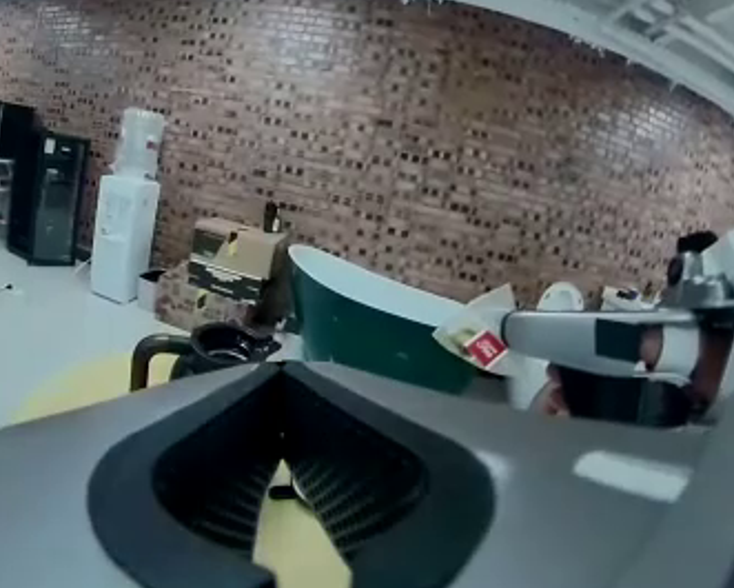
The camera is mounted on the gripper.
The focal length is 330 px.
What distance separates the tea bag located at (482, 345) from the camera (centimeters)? Around 21.7cm.
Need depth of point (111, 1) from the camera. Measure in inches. I'd estimate 57.8in.
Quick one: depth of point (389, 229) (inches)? Maybe 84.9in.
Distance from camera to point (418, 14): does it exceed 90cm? Yes.
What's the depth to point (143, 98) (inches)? The camera is 70.0in from point (143, 98).
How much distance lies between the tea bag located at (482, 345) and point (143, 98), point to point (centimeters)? About 267.9cm.
